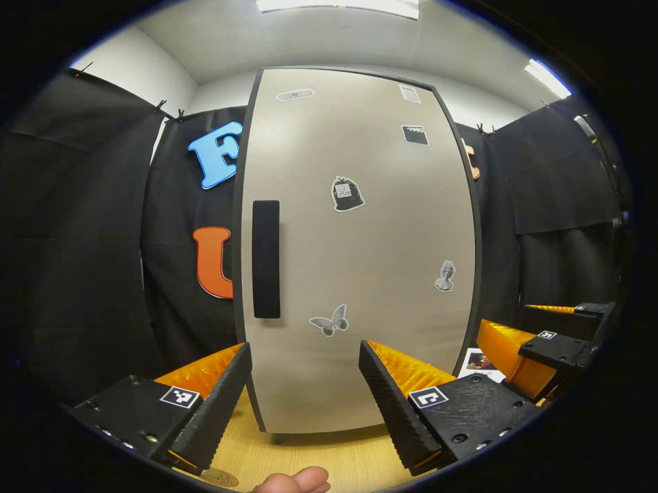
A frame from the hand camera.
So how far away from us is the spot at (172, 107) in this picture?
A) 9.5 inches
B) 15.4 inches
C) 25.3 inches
C) 25.3 inches
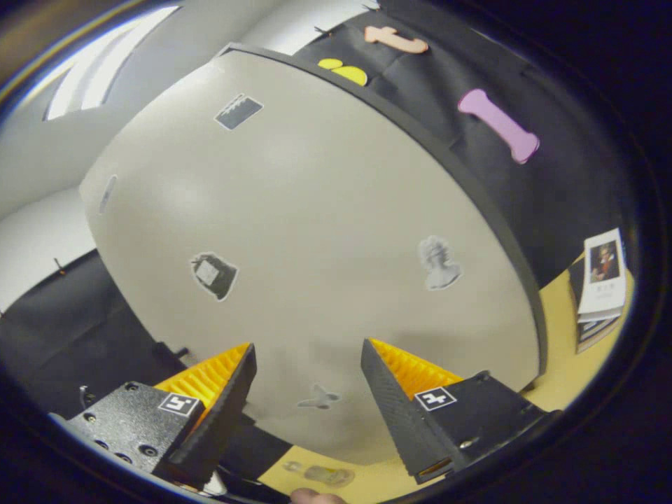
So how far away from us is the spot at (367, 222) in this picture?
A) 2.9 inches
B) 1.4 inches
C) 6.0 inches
C) 6.0 inches
